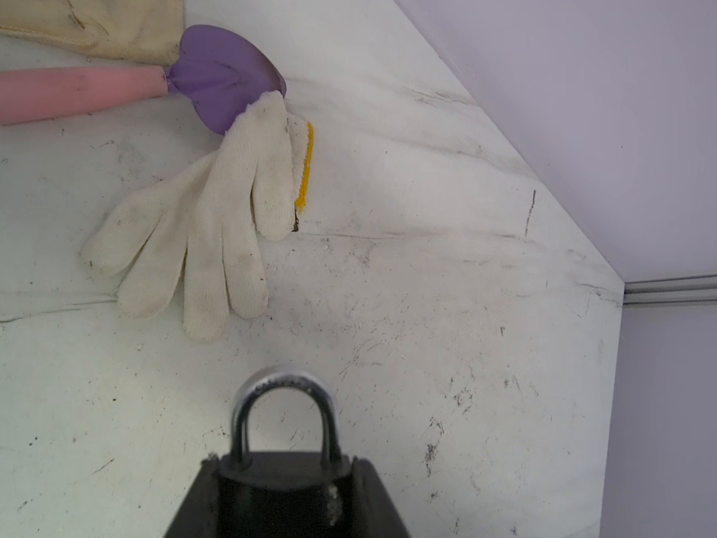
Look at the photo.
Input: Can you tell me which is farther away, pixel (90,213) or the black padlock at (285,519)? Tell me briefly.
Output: Pixel (90,213) sits farther back.
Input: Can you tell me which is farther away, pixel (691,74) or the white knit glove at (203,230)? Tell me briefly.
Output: Pixel (691,74) sits farther back.
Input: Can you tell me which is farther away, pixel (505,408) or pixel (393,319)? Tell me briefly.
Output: Pixel (505,408) sits farther back.
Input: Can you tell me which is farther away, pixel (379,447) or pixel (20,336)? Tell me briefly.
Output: Pixel (379,447) sits farther back.
